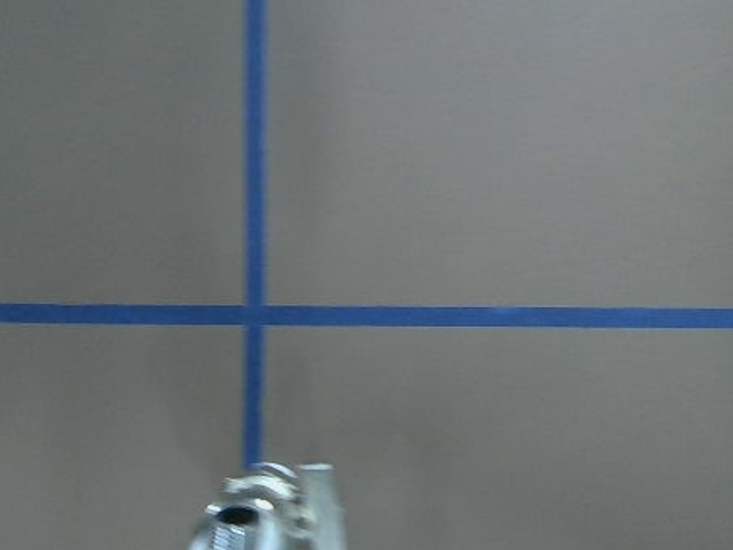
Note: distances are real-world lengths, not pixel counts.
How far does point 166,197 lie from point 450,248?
14.8cm

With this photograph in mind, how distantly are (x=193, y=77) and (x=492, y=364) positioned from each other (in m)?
0.211

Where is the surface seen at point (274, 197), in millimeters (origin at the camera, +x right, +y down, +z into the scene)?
(-47, -40, 384)

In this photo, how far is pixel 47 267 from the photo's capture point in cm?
38.8

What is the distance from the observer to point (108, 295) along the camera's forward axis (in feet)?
1.270

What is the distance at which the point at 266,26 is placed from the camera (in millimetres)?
383

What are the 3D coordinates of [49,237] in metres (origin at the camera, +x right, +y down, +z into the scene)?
(-0.165, -0.020, 0.387)

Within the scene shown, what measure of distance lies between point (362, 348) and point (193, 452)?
10.5 centimetres

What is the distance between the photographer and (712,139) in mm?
376

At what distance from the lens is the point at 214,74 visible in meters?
0.384

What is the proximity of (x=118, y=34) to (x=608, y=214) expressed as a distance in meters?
0.265

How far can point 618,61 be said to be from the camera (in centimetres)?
37.7

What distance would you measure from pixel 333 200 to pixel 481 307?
0.093 meters

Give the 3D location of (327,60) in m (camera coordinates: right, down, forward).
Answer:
(-0.020, -0.108, 0.382)

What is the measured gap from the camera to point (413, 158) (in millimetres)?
381

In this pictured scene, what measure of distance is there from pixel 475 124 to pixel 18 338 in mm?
261

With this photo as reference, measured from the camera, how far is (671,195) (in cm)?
37.8

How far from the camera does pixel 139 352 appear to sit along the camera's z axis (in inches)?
15.22
